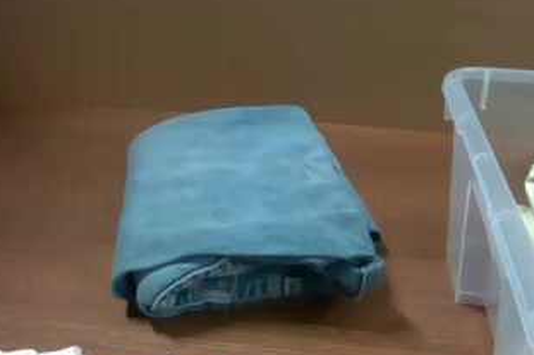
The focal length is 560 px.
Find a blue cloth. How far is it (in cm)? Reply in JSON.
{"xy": [248, 227], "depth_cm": 35.2}
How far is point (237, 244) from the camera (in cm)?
33.6
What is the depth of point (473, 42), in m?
0.564
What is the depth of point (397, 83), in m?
0.593
